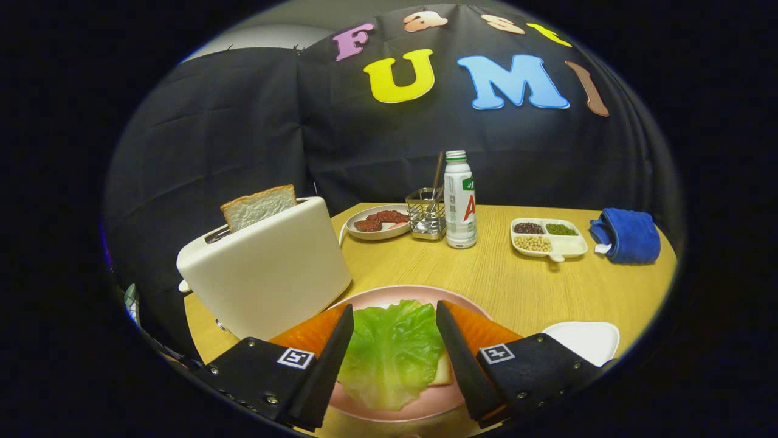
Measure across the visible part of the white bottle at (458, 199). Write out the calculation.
Real size ≈ 5.7 cm
Edges: (443, 200), (475, 198)
Apparent size = √((475 − 443)² + (200 − 198)²) = 32 px
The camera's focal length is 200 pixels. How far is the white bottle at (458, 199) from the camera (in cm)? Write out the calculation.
Distance = focal length × real size / apparent size = 200 × 5.7 / 32 = 35.6 cm
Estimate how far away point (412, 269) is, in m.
0.33
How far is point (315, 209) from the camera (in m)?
0.23
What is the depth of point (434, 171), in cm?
69.6
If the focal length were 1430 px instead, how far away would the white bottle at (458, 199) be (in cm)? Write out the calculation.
Distance = focal length × real size / apparent size = 1430 × 5.7 / 32 = 254.7 cm
